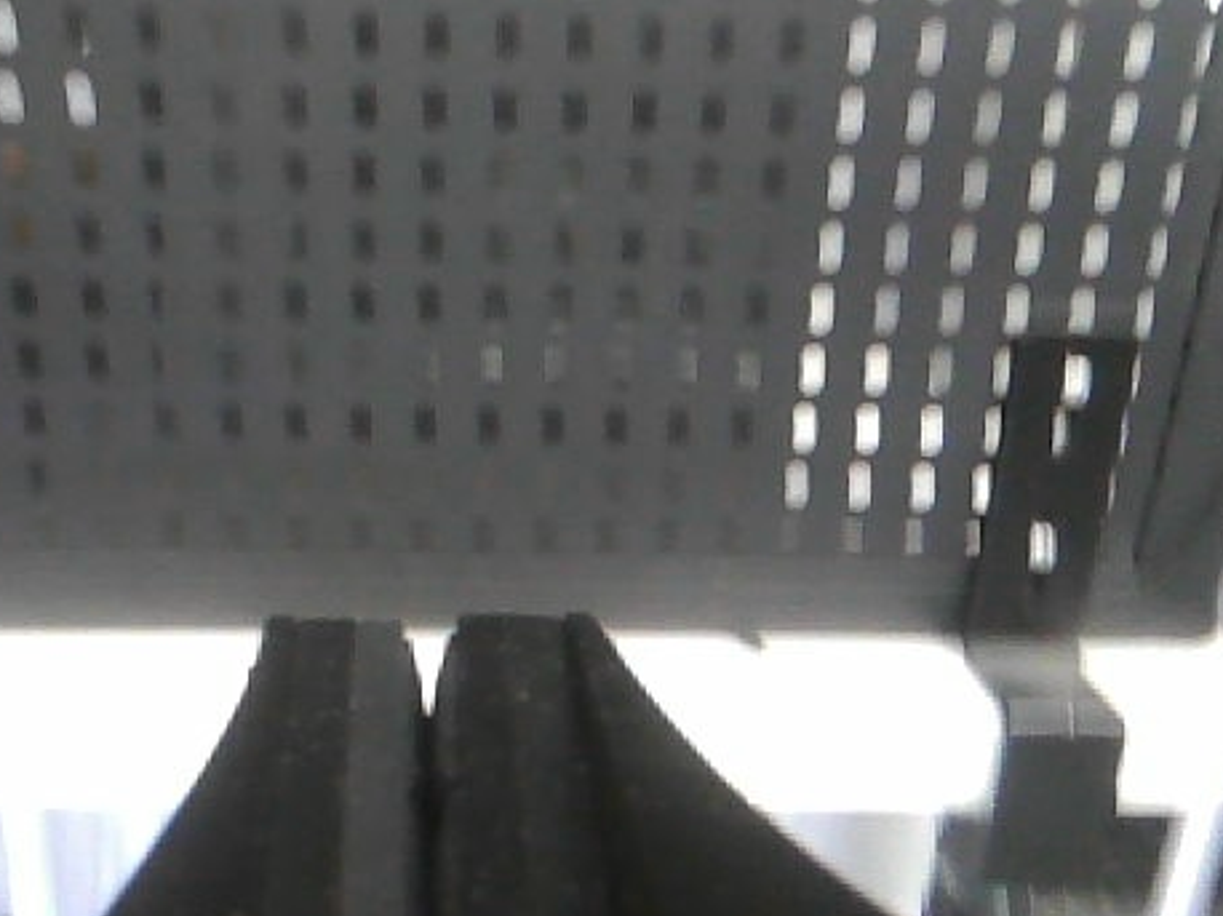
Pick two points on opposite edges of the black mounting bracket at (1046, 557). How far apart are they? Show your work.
True size: about 14.1 cm
Endpoints: (1035, 883), (1054, 336)
Apparent size = sqrt((1054 - 1035)^2 + (883 - 336)^2) = 547 px
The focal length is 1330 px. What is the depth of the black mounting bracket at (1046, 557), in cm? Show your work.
Depth = focal length * true size / apparent size = 1330 * 14.1 / 547 = 34.3 cm
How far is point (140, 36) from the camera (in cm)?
30.0
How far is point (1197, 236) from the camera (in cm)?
32.1
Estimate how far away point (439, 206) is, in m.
0.32
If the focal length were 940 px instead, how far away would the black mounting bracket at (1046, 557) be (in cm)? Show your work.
Depth = focal length * true size / apparent size = 940 * 14.1 / 547 = 24.2 cm
